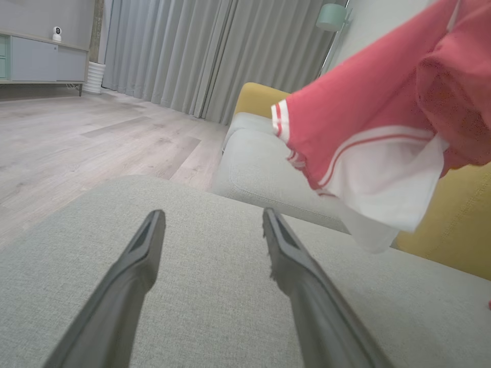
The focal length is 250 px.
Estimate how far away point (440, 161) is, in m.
0.197
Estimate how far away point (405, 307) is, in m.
0.344
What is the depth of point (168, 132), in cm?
246.0
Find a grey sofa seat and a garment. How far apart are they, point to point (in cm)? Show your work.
Grey sofa seat: at (259, 179), depth ≈ 77.4 cm
Garment: at (397, 119), depth ≈ 20.8 cm
Difference across the image ≈ 2.1 cm
Depth difference = 77.4 − 20.8 = 56.6 cm
Total distance = √(difference across the image² + depth difference²) = √(2.1² + 56.6²) = 56.6 cm
